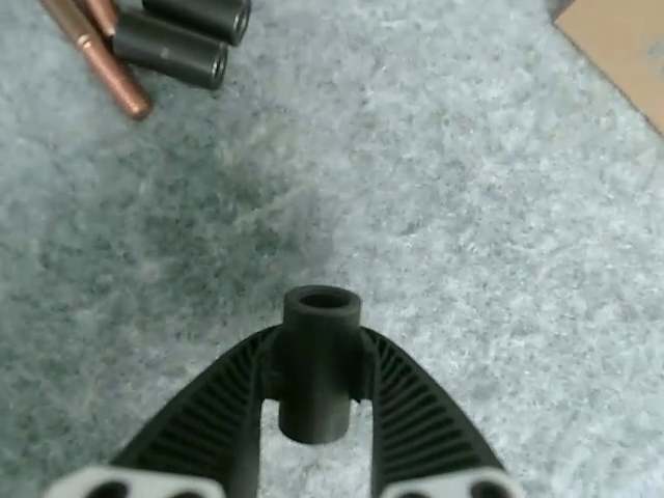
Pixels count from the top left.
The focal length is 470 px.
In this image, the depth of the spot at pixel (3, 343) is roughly 142mm.
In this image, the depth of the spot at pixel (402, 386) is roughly 99mm.
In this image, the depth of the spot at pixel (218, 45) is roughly 159mm.
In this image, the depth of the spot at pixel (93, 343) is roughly 147mm.
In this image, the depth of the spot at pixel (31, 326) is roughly 145mm.
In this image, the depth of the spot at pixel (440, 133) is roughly 184mm.
